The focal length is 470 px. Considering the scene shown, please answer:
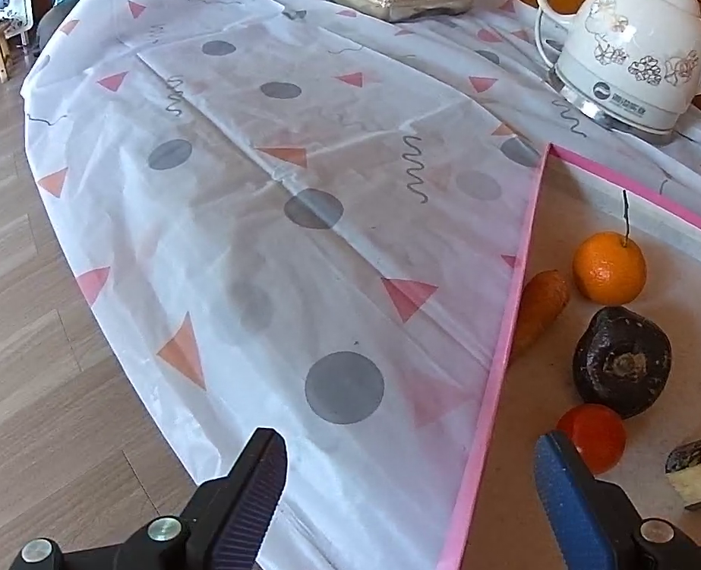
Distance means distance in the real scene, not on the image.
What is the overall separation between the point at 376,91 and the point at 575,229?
0.613 ft

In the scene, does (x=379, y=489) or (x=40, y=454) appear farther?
(x=40, y=454)

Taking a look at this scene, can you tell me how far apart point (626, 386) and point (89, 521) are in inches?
28.87

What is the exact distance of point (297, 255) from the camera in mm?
221

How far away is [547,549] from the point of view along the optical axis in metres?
0.142

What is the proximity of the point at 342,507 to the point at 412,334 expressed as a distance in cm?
7.9

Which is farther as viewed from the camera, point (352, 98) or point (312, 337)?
point (352, 98)

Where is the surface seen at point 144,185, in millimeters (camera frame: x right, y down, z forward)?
(-120, -58, 248)

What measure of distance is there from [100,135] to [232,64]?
0.432 ft

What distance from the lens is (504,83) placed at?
15.27 inches

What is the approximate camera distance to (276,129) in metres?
0.290

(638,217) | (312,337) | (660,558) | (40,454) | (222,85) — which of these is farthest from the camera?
(40,454)

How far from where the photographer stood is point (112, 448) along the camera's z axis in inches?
25.67

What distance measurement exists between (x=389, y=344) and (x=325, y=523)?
78 mm

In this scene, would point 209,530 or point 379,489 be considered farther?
point 379,489

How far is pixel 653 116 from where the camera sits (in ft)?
1.208

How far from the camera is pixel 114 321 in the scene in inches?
8.48

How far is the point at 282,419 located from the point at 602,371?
134mm

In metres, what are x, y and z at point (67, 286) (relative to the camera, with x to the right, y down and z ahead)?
(-0.580, -0.005, 0.827)

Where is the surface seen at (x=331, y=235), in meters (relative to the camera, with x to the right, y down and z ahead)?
(-0.010, -0.025, 0.232)

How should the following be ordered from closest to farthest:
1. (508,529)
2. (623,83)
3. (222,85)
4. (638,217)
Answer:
(508,529) → (638,217) → (222,85) → (623,83)

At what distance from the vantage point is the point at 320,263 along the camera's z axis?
0.718ft

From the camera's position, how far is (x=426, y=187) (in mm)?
273
